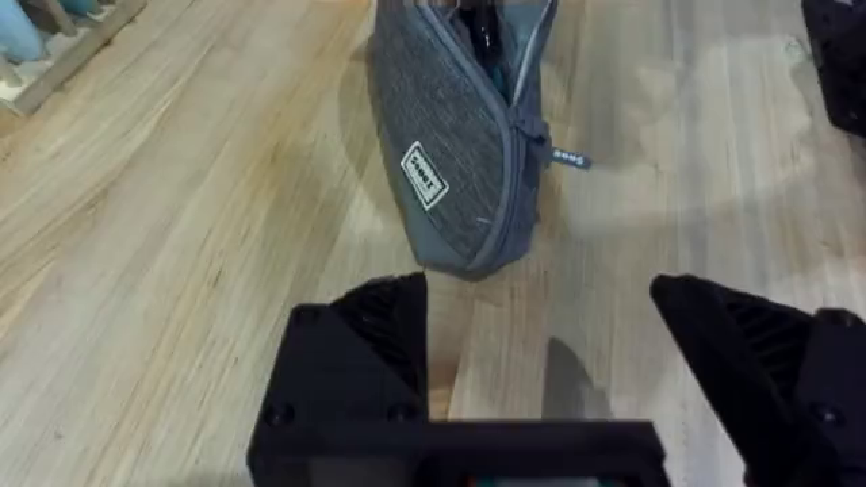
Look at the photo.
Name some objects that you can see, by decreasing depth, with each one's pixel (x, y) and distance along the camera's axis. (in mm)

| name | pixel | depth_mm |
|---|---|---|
| wooden rack | [75, 39] | 323 |
| gray pencil case | [464, 157] | 266 |
| black object | [345, 403] | 86 |

